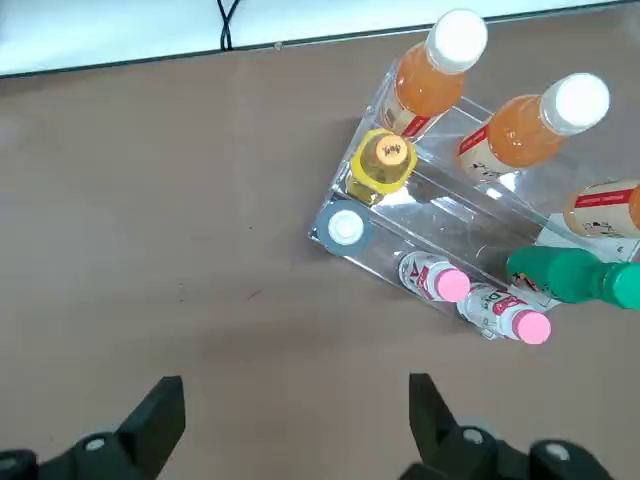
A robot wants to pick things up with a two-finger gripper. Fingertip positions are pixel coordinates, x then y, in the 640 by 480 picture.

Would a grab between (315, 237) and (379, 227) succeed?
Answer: Yes

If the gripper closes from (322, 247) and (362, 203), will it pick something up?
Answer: No

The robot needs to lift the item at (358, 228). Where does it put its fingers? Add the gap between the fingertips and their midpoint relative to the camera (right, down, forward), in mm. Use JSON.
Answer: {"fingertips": [[313, 232], [380, 228]], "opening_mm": 80, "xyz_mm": [30, -13, 464]}

